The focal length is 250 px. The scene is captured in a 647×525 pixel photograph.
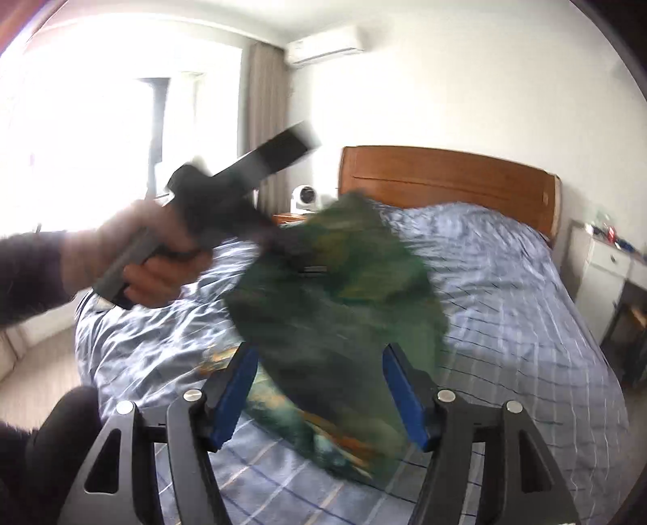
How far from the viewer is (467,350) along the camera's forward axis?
0.385 m

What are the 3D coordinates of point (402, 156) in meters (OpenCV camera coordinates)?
(0.635, -0.934, 1.640)

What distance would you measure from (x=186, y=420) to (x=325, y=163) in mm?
2395

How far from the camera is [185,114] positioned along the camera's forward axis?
199.3 cm

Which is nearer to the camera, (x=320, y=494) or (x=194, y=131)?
(x=320, y=494)

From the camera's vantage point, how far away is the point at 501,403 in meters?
0.252

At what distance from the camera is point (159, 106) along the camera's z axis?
180.0 centimetres

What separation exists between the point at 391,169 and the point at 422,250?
977mm

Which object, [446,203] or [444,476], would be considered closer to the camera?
[444,476]

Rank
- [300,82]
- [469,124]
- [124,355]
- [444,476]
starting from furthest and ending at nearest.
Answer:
[300,82]
[469,124]
[124,355]
[444,476]

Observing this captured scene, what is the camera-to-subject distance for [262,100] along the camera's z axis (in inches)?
75.49

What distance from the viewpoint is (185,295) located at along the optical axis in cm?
57.8

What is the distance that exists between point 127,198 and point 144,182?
0.262 metres

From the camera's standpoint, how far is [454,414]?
67 mm

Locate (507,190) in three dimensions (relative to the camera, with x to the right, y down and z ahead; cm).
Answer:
(127.3, -60.5, 123.9)

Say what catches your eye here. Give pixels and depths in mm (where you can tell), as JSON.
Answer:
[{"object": "white nightstand", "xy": [602, 266]}, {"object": "blurred garment", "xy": [340, 299]}, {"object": "wooden headboard", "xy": [444, 177], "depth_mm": 1489}]

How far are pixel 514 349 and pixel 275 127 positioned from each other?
2.603 metres

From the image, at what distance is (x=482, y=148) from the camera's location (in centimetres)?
131.8
